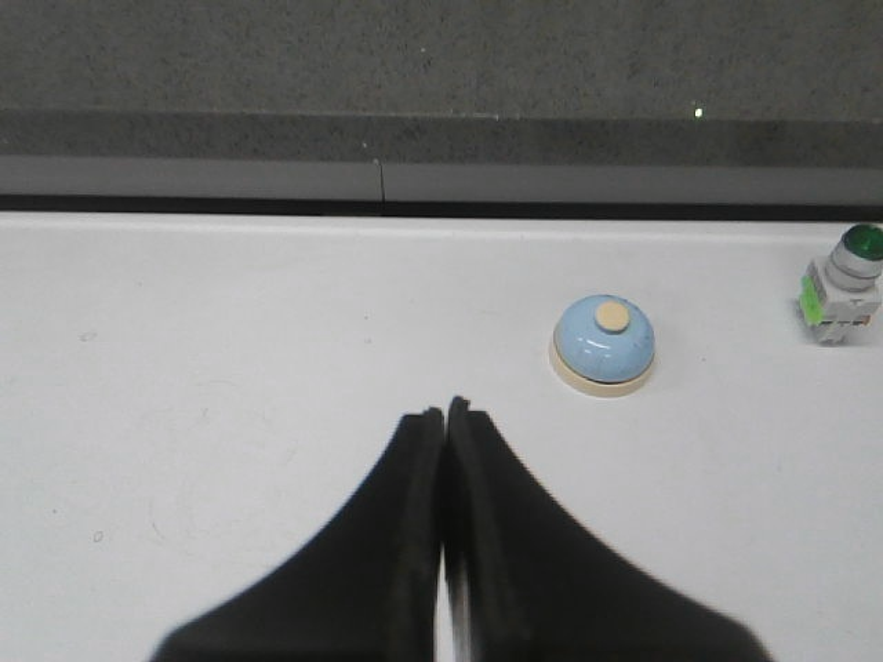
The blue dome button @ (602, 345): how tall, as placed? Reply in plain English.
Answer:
In this pose, the height of the blue dome button @ (602, 345) is 0.041 m.
